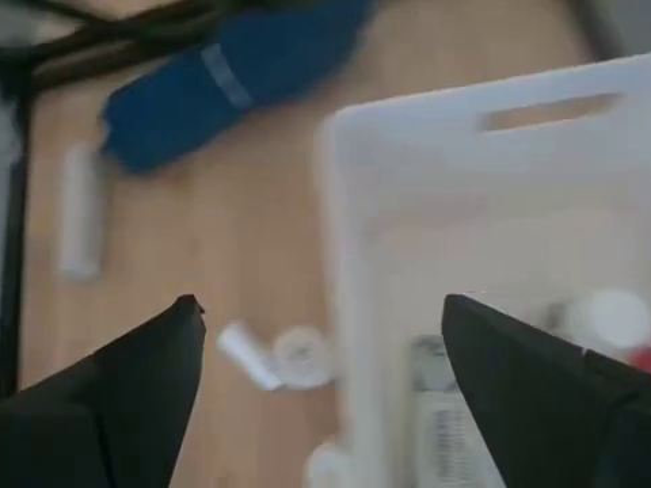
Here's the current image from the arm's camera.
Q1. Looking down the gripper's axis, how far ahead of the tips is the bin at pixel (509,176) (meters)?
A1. 0.296

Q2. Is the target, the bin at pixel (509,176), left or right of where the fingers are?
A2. right

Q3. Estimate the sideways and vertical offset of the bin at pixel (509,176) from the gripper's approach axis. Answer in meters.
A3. right 0.190, down 0.027

